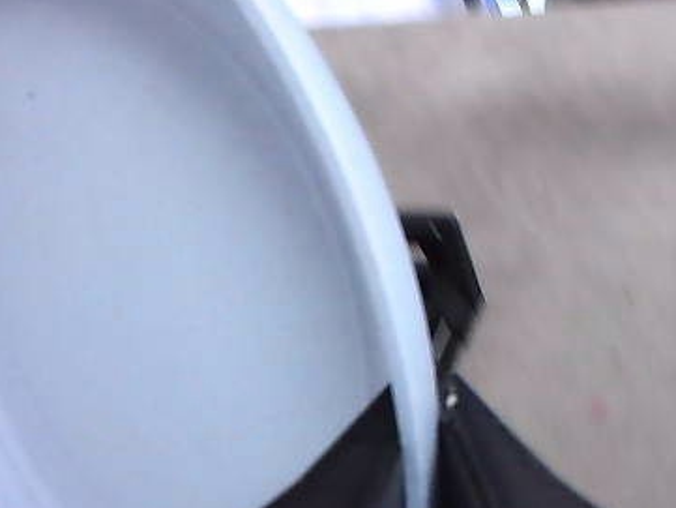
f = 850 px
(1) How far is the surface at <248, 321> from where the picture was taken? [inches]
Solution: About 6.4 in
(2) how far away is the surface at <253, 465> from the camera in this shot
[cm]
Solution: About 17.2 cm
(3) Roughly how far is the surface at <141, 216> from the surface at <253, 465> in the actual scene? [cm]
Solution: About 5.4 cm
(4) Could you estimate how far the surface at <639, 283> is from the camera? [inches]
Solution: About 20.9 in
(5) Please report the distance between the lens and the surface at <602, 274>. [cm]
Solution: About 54.7 cm
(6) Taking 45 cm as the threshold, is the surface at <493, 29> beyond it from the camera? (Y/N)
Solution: Y
